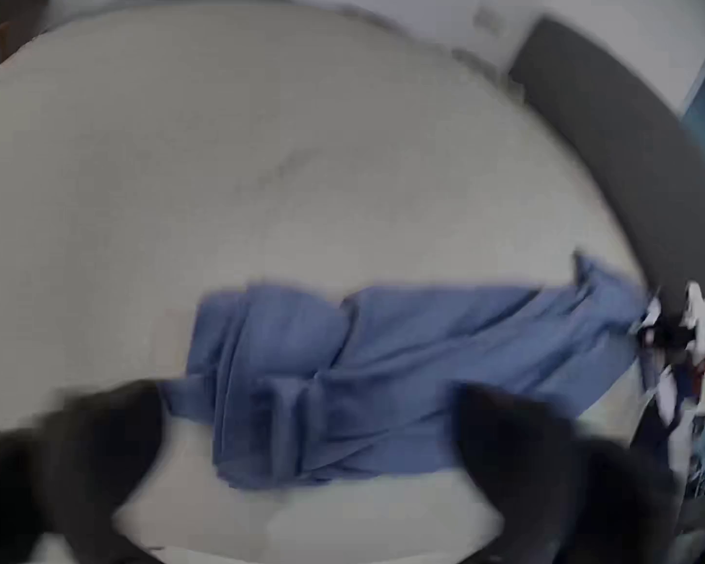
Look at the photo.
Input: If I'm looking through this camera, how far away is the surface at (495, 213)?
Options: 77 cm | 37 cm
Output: 37 cm
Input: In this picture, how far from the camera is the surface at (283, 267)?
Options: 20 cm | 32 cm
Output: 20 cm
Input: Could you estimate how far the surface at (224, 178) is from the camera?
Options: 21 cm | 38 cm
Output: 21 cm
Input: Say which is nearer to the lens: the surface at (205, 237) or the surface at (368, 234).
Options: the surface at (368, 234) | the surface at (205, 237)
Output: the surface at (205, 237)
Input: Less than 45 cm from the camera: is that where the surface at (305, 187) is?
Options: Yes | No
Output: Yes
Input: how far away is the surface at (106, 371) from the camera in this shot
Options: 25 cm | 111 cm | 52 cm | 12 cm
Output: 12 cm
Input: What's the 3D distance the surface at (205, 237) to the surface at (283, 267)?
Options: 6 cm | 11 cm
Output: 6 cm
